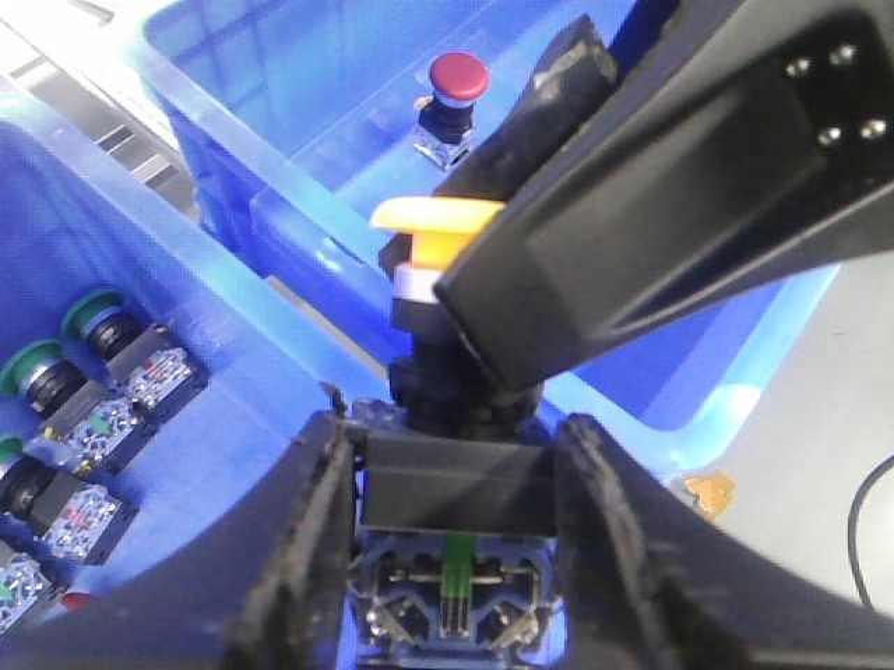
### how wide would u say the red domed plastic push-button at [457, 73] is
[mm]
37

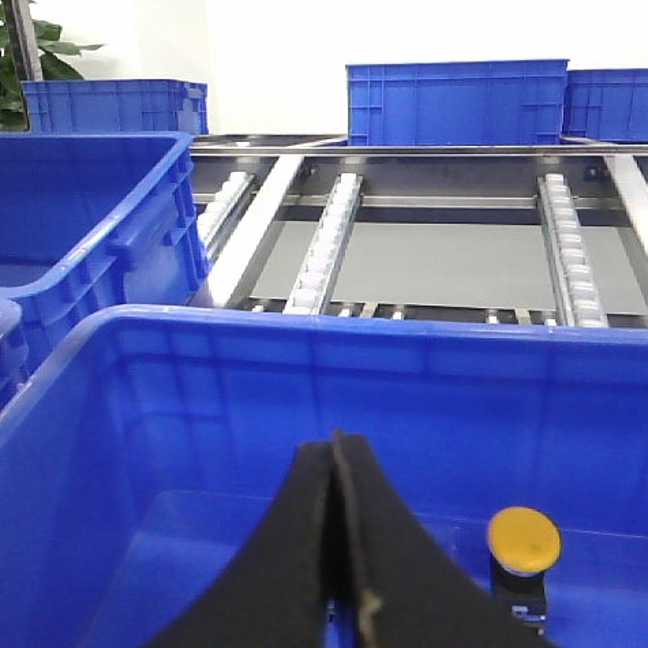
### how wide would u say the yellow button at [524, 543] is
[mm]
38

